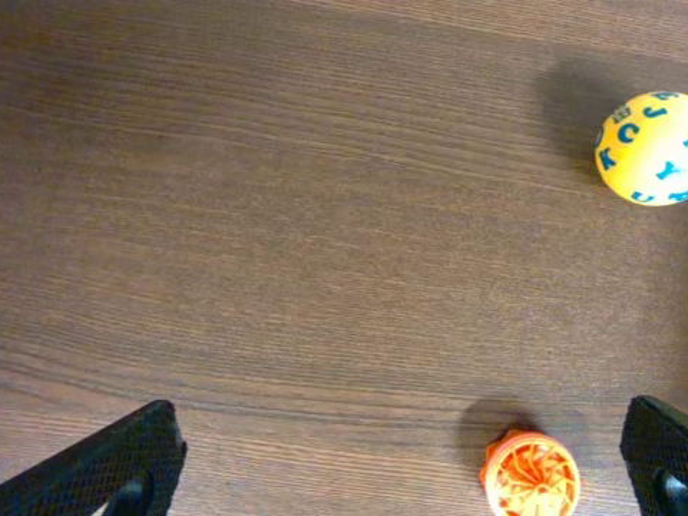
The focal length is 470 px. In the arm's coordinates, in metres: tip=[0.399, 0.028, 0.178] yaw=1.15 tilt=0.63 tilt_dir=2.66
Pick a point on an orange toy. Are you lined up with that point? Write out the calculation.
Orange toy: at (531, 478)
Going straight down, the gripper lands at: (391, 368)
Offset right in the image ~ 0.075 m
Offset up in the image ~ -0.055 m
Image right, in the arm's axes = (cos(yaw), sin(yaw)) = (cos(1.15), sin(1.15)) = (0.408, 0.913)
Image up, in the arm's axes = (-sin(yaw), cos(yaw)) = (-0.913, 0.408)
Move = offset right * image right + offset up * image up = 0.075 * (0.408, 0.913) + (-0.055) * (-0.913, 0.408) = (0.081, 0.046) m
Target = tip + move = (0.399, 0.028) + (0.081, 0.046) = (0.480, 0.074) m
Distance to move = sqrt(0.081**2 + 0.046**2) = 0.093 m
Lined up (within 0.02 m)? 0.093 >= 0.02, so no
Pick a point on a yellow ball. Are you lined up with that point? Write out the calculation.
Yellow ball: at (658, 152)
Going straight down, the gripper lands at: (391, 368)
Offset right in the image ~ 0.141 m
Offset up in the image ~ 0.117 m
Image right, in the arm's axes = (cos(yaw), sin(yaw)) = (cos(1.15), sin(1.15)) = (0.408, 0.913)
Image up, in the arm's axes = (-sin(yaw), cos(yaw)) = (-0.913, 0.408)
Move = offset right * image right + offset up * image up = 0.141 * (0.408, 0.913) + 0.117 * (-0.913, 0.408) = (-0.049, 0.176) m
Target = tip + move = (0.399, 0.028) + (-0.049, 0.176) = (0.350, 0.204) m
Distance to move = sqrt((-0.049)**2 + 0.176**2) = 0.183 m
Lined up (within 0.02 m)? 0.183 >= 0.02, so no
